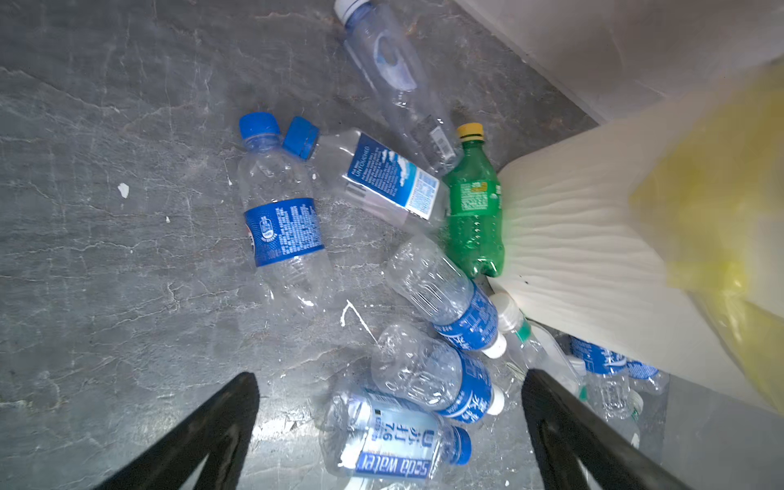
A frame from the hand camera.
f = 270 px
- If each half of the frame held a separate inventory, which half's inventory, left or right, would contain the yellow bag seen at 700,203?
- right
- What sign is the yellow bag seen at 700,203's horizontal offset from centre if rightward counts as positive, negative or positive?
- positive
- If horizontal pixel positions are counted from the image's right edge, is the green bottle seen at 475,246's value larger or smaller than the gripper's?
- smaller
